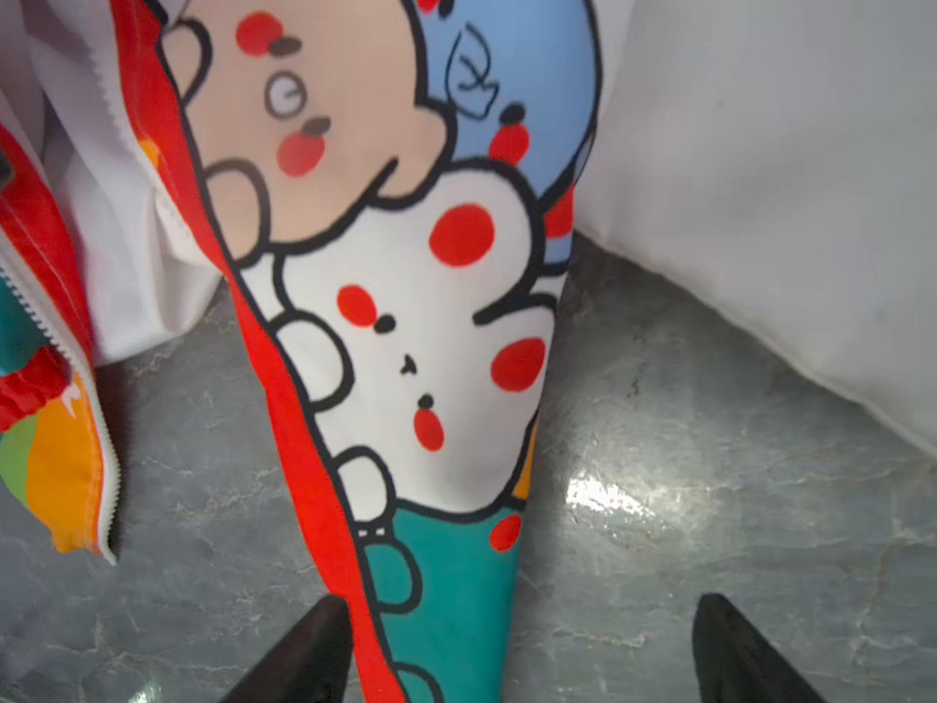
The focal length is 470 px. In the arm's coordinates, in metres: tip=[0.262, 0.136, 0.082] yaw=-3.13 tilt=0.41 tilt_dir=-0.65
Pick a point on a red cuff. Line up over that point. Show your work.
Red cuff: at (2, 400)
Where the gripper would land: (582, 465)
Gap right in the picture ≈ -0.257 m
Gap up in the picture ≈ 0.006 m
Picture right, in the arm's axes = (cos(yaw), sin(yaw)) = (cos(-3.13), sin(-3.13)) = (-1.000, -0.012)
Picture up, in the arm's axes = (-sin(yaw), cos(yaw)) = (0.012, -1.000)
Move = gap right × picture right + gap up × picture up = -0.257 × (-1.000, -0.012) + 0.006 × (0.012, -1.000) = (0.257, -0.003) m
Target = tip + move = (0.262, 0.136) + (0.257, -0.003) = (0.519, 0.133) m
Distance to move = √(0.257² + (-0.003)²) = 0.257 m
Lined up to begin with (within 0.02 m)? 0.257 ≥ 0.02, so no
